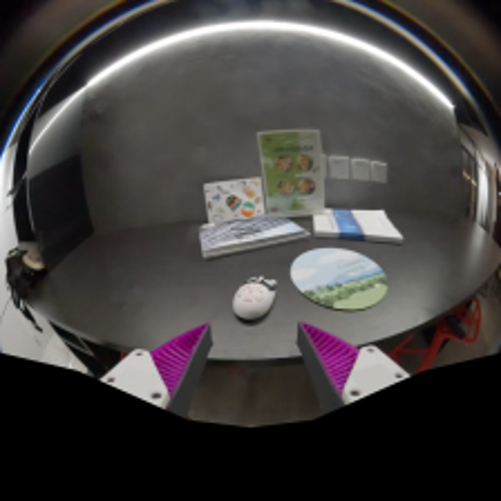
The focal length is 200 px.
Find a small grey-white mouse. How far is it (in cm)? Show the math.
Location: (253, 298)
Edge pixels: (233, 298), (273, 298)
Span in the image = 273 - 233 = 40 px
Actual span ≈ 6.6 cm
Depth = focal length * actual span / span in the image = 200 * 6.6 / 40 = 33.0 cm
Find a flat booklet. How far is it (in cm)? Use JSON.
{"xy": [251, 235], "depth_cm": 56.8}
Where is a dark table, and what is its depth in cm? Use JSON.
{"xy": [135, 280], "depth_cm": 42.3}
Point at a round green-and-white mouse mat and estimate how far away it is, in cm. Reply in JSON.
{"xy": [341, 278], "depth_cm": 37.2}
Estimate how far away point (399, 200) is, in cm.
71.7
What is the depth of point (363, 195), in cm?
72.3
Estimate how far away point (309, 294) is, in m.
0.342
